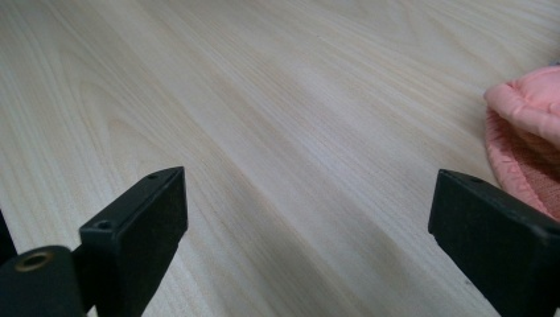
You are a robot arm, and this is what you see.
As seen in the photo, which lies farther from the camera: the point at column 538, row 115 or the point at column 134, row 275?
The point at column 538, row 115.
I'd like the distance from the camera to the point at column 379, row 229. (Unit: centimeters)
Roughly 12.6 centimetres.
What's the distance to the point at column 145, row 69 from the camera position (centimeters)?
Roughly 18.4 centimetres.
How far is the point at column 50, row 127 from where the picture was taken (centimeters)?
Roughly 17.1 centimetres.
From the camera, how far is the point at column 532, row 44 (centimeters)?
Roughly 16.2 centimetres.
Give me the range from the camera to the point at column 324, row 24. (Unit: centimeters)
Roughly 18.5 centimetres.
